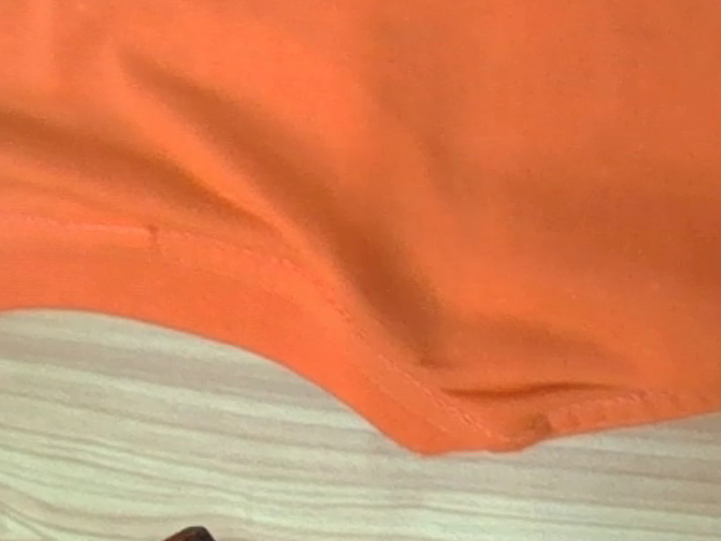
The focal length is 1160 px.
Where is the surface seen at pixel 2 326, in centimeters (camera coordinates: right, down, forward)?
(-9.4, 1.6, 33.7)

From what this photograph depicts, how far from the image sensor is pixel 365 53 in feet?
0.90

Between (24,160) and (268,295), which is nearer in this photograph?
(268,295)

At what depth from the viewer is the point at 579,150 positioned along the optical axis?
0.838 feet

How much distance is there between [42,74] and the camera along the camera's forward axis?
316 millimetres

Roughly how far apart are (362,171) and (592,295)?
0.06 m

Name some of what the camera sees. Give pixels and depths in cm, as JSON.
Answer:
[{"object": "shirt", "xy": [662, 51], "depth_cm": 24.4}]

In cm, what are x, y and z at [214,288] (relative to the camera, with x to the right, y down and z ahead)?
(-3.4, 0.5, 30.2)

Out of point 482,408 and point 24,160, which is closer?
point 482,408

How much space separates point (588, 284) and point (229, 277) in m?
0.09

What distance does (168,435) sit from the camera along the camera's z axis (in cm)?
31.8

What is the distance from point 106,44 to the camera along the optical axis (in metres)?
0.31

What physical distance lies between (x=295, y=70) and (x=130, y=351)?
8.9 cm

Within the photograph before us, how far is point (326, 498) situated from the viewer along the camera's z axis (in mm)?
299

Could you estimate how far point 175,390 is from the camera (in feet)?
1.03

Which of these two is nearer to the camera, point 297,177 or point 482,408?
point 482,408

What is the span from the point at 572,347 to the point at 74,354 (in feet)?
0.46

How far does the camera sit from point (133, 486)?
0.33 metres
